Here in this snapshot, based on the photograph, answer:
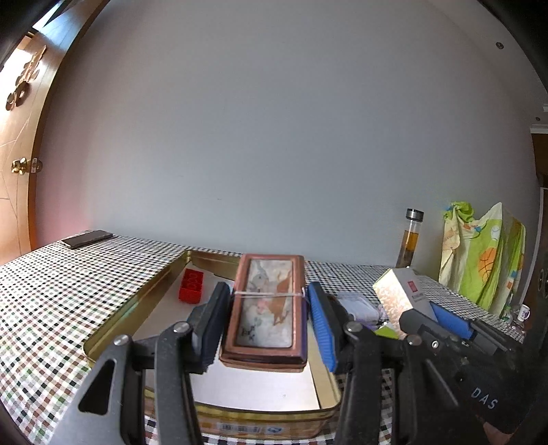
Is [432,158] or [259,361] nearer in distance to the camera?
[259,361]

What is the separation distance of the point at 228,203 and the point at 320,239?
0.28m

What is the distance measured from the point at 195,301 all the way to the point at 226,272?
0.11 meters

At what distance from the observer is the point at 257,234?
57.3cm

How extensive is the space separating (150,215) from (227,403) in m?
0.54

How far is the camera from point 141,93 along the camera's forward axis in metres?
0.45

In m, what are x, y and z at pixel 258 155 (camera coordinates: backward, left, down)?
(-0.531, 0.026, -0.207)

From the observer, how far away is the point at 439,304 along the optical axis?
36.5 centimetres

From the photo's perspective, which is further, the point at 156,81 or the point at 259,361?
the point at 156,81

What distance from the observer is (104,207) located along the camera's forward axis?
50.8cm

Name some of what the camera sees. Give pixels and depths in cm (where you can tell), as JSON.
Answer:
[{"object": "red brick", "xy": [191, 290], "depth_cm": 26.1}, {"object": "rubber band", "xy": [269, 294]}, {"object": "open gold tin", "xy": [144, 301], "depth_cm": 20.4}, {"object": "phone", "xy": [87, 238], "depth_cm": 39.4}]

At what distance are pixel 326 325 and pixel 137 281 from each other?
330mm

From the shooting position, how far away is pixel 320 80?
496mm

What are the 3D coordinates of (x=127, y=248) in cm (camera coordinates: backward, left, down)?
(-42.1, 33.9, 3.6)

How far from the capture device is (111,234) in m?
0.47

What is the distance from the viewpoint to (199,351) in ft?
0.22

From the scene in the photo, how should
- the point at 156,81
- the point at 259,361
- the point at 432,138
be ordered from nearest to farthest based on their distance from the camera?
the point at 259,361, the point at 156,81, the point at 432,138

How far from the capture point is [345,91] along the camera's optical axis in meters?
0.51
